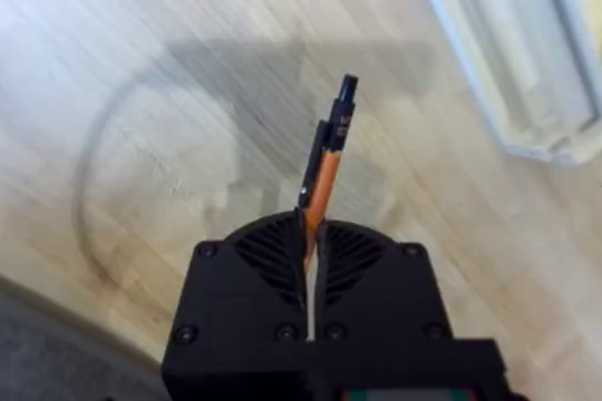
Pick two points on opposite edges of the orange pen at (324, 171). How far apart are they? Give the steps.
Physical size: about 1.3 cm
Endpoints: (307, 166), (335, 174)
Apparent size = sqrt((335 - 307)^2 + (174 - 166)^2) = 29 px
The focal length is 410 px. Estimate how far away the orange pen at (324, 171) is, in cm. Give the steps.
Distance = focal length * physical size / apparent size = 410 * 1.3 / 29 = 18.4 cm
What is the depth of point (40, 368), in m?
0.210
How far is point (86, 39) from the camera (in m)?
0.211
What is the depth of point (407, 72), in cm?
25.1
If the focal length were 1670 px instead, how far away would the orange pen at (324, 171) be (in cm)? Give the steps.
Distance = focal length * physical size / apparent size = 1670 * 1.3 / 29 = 74.9 cm
